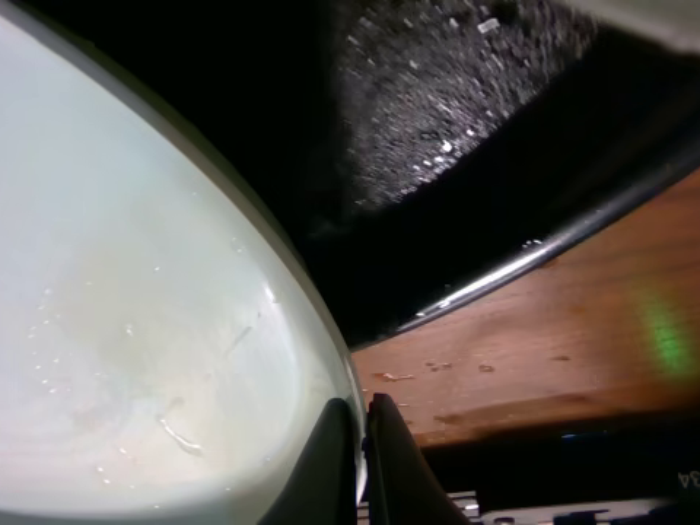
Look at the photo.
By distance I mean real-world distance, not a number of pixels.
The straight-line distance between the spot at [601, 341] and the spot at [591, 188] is 0.068 m.
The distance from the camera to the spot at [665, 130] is 0.083 m.
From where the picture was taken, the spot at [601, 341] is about 0.141 m away.
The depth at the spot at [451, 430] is 0.187 m.
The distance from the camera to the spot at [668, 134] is 0.083 m.
